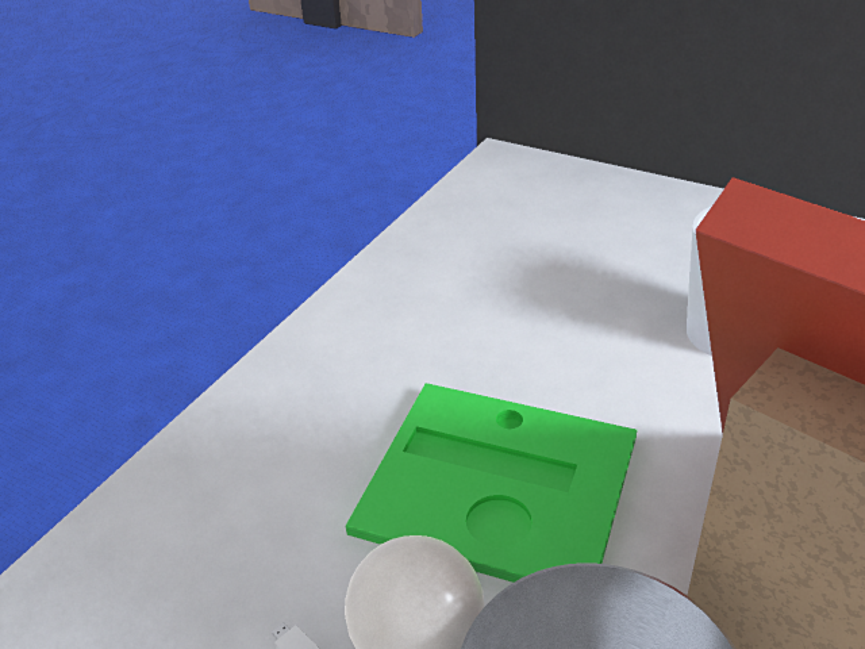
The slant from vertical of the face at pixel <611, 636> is 31 degrees.
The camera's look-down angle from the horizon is 38 degrees.
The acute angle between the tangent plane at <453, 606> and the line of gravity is 42 degrees.
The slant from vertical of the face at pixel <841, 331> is 24 degrees.
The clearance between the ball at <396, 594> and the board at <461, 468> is 1 inch.
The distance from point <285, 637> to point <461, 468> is 6 inches.
